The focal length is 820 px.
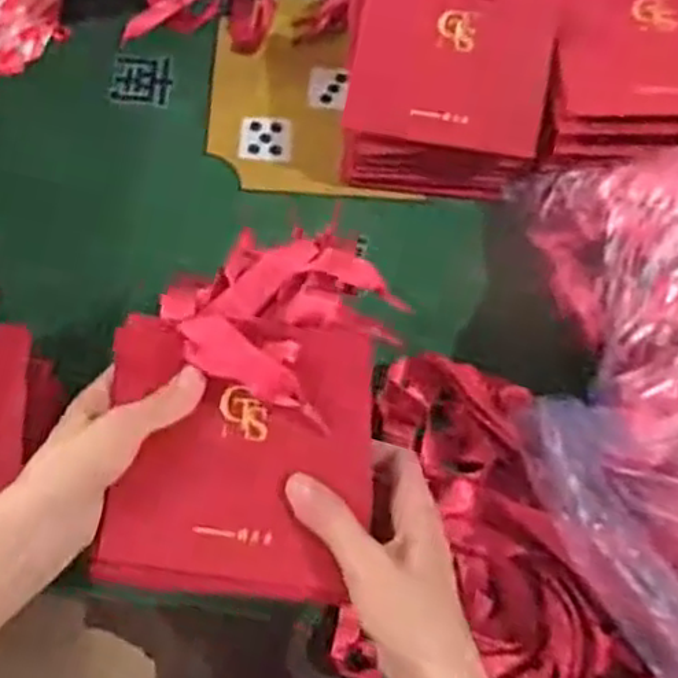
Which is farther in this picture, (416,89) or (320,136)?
(320,136)

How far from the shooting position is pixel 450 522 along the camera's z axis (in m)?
0.55

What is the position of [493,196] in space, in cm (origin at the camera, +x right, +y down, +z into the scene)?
(11.2, -11.0, 65.3)

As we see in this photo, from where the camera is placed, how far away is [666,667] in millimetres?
508

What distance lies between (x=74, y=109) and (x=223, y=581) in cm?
43.5

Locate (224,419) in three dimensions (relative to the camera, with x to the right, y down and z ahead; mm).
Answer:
(-67, 45, 469)

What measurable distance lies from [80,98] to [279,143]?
18.2cm

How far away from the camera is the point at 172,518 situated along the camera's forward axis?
0.44m

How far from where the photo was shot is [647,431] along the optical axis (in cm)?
49.4

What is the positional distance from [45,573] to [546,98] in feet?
1.54

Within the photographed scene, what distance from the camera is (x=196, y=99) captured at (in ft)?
2.31

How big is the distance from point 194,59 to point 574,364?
402 millimetres

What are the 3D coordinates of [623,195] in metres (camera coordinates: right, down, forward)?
(0.184, -0.099, 0.593)

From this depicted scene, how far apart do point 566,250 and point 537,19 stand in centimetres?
17.0

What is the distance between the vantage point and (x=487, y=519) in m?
0.57

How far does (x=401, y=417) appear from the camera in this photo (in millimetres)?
593

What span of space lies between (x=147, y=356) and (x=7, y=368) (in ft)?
0.45

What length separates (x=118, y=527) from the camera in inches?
17.11

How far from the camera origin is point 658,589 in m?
0.49
